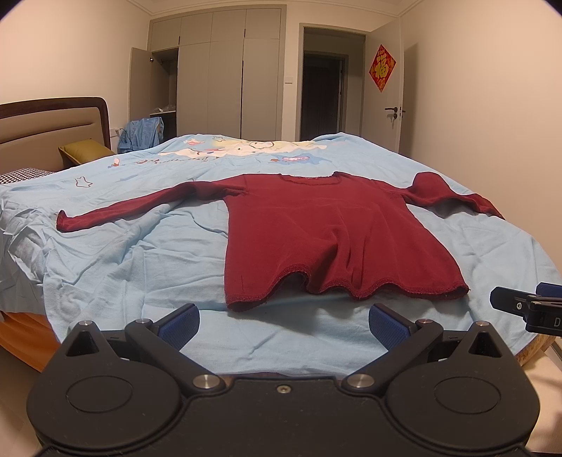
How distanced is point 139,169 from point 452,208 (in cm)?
109.4

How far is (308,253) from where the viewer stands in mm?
299

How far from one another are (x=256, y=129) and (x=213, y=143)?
1.449 meters

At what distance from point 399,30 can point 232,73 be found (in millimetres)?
1950

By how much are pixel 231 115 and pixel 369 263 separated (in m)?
3.057

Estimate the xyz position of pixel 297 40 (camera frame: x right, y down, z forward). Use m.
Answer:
(0.134, -2.398, 2.456)

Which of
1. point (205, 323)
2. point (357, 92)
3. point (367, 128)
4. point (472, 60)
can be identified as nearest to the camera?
point (205, 323)

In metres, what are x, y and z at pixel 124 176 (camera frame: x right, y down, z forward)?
(-0.583, -0.234, 0.799)

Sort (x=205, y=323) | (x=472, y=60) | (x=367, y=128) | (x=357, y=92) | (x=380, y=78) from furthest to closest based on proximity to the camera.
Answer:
(x=357, y=92), (x=367, y=128), (x=380, y=78), (x=472, y=60), (x=205, y=323)

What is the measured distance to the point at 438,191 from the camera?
572mm

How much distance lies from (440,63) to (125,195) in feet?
8.715

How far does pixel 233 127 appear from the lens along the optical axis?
115.15 inches

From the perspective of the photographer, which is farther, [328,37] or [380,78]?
[328,37]

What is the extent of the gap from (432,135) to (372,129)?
2.444 feet

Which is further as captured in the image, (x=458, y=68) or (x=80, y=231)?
(x=458, y=68)

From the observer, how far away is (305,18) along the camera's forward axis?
7.592ft

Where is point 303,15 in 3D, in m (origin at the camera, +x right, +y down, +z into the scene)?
(0.208, -2.732, 2.296)

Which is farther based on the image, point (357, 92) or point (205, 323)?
point (357, 92)

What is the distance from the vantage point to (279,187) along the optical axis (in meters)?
0.650

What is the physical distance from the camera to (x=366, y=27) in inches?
91.84

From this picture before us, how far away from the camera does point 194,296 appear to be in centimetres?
29.6

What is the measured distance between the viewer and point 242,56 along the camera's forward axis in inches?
99.68

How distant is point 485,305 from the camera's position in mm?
275
